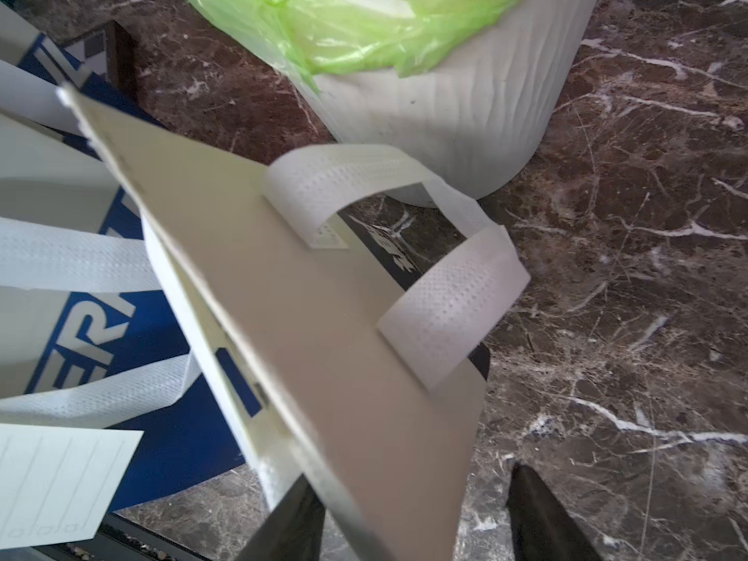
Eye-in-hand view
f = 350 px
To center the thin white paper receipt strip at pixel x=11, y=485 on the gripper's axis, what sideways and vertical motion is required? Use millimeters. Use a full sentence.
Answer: The alignment correction needed for the thin white paper receipt strip at pixel x=11, y=485 in the gripper's frame is 186 mm to the left and 62 mm down.
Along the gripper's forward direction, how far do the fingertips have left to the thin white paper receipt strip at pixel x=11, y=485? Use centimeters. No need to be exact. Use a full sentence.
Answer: The gripper's remaining advance to be level with the thin white paper receipt strip at pixel x=11, y=485 is 4 cm.
